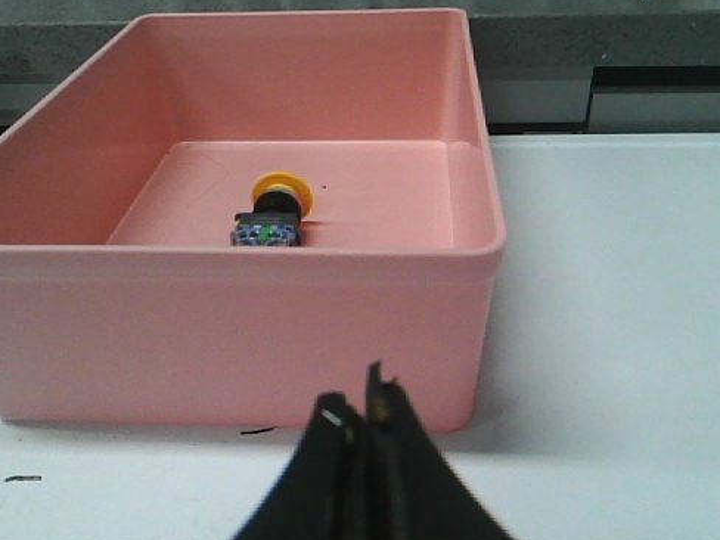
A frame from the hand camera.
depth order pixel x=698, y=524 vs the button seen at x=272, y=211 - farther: button seen at x=272, y=211
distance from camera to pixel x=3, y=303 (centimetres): 28.5
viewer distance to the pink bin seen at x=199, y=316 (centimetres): 28.2
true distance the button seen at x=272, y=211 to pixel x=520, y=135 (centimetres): 25.3
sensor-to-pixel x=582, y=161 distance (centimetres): 52.9
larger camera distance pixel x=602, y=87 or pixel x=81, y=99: pixel x=602, y=87
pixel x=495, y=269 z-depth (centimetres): 26.1
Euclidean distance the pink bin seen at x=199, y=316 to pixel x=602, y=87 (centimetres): 40.2
